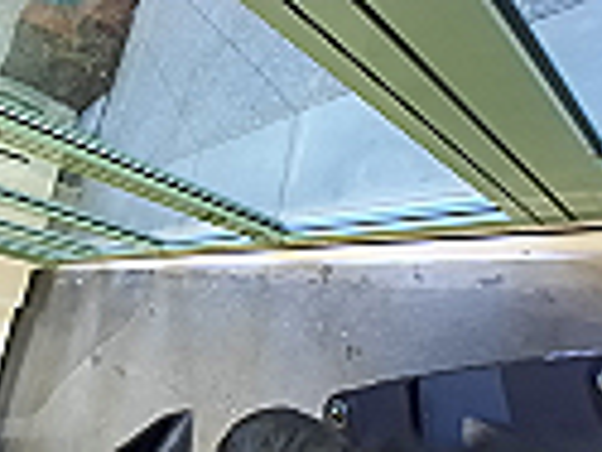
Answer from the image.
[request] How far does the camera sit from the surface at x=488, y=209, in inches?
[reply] approx. 42.9 in
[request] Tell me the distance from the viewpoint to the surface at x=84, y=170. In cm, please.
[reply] approx. 117.3 cm
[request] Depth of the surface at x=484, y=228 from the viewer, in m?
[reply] approx. 1.137 m
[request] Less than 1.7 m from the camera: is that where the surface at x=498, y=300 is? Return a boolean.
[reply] true
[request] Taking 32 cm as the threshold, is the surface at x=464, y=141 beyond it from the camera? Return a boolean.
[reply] true
